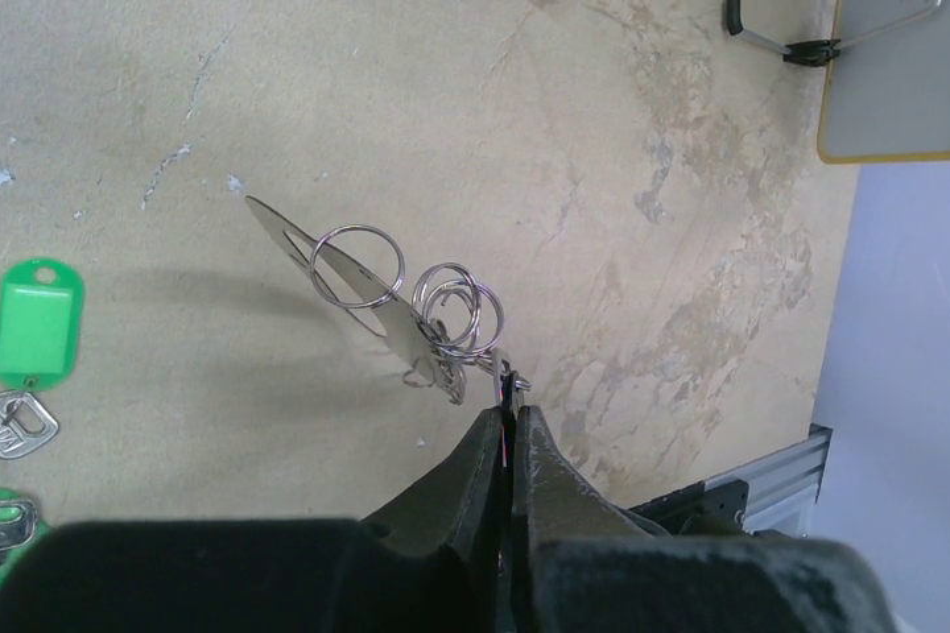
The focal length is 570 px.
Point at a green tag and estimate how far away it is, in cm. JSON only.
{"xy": [40, 286], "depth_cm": 20.1}
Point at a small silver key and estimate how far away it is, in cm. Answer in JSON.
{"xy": [5, 441], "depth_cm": 20.3}
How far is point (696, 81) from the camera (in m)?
0.41
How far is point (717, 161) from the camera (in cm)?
45.0
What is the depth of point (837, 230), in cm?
61.7
